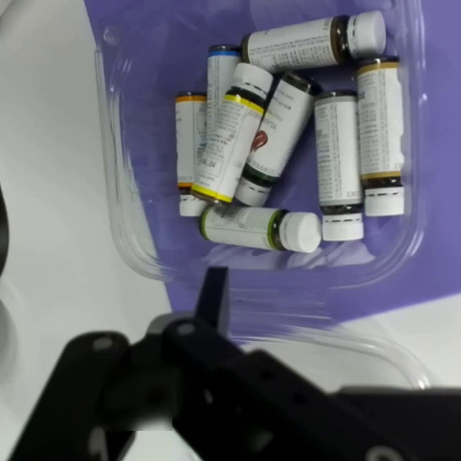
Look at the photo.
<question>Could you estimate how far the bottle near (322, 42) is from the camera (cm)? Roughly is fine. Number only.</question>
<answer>24</answer>
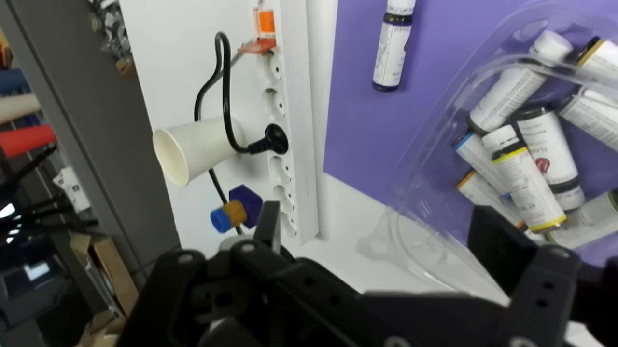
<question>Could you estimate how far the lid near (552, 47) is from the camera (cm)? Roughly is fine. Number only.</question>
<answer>22</answer>
